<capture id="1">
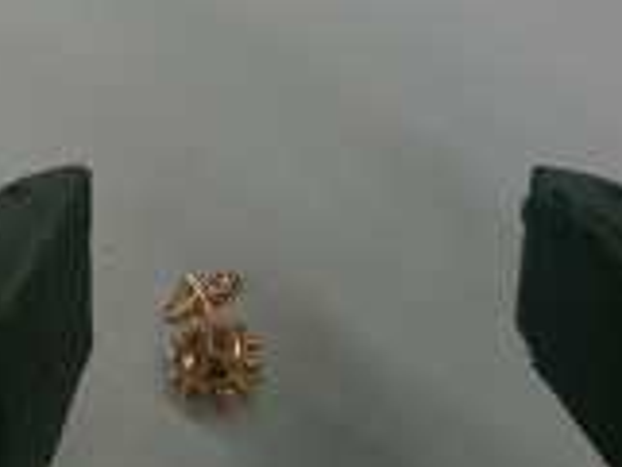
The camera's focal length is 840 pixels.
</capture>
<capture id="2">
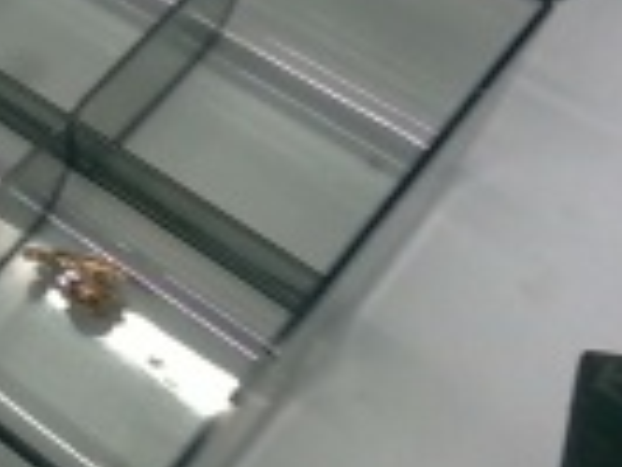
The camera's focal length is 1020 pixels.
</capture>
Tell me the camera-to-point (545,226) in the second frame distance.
Maybe 22.9 centimetres.
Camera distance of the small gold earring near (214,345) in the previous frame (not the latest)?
Roughly 13.3 centimetres.
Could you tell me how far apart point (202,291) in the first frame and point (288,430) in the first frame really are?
About 2.6 centimetres, straight-line.
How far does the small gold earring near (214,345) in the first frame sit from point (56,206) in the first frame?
It's about 5.4 centimetres.
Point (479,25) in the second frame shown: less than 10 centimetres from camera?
No.
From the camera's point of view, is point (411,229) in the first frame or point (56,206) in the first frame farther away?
That's point (411,229) in the first frame.
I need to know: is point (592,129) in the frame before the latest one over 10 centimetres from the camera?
Yes.
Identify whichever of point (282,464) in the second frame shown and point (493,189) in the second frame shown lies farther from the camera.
Point (493,189) in the second frame shown lies farther out.
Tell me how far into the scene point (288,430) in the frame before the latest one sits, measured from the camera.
The camera is 13.3 centimetres from point (288,430) in the frame before the latest one.
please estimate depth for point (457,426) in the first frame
It's roughly 13.6 centimetres from the lens.
